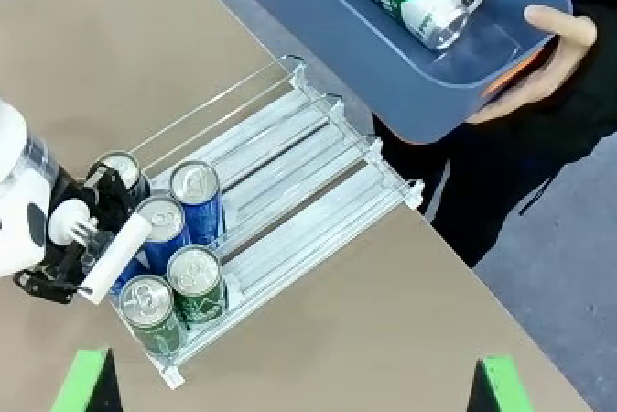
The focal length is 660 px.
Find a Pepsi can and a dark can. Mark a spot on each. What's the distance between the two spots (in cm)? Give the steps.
Pepsi can: at (167, 220), depth ≈ 64.0 cm
Dark can: at (196, 270), depth ≈ 61.8 cm
Gap across the image ≈ 5.6 cm
Depth gap = 64.0 - 61.8 = 2.2 cm
Straight-line distance = √(gap across the image² + depth gap²) = √(5.6² + 2.2²) = 6.0 cm
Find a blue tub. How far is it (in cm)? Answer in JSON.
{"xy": [423, 92], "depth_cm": 50.7}
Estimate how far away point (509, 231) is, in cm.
180.9
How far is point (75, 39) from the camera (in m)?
0.927
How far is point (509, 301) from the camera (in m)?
1.720
